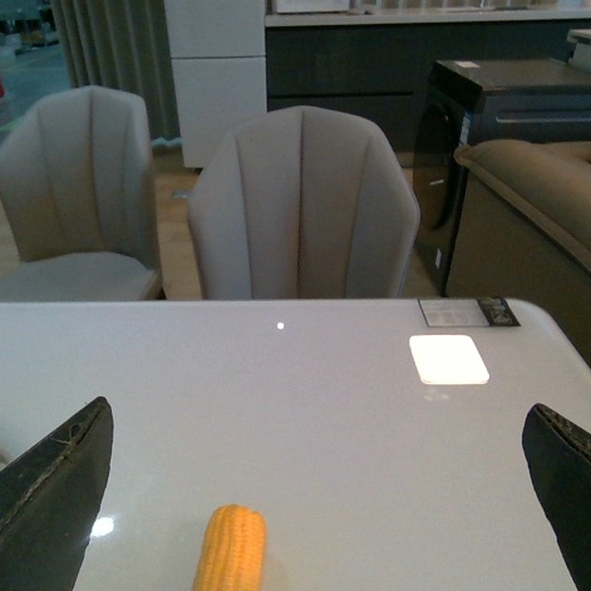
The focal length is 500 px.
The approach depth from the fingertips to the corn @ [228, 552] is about 6 in.
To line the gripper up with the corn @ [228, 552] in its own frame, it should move 2 in to the left and 11 in down.
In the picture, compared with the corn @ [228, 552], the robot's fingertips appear higher.
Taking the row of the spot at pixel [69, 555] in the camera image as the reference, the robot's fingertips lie above it.
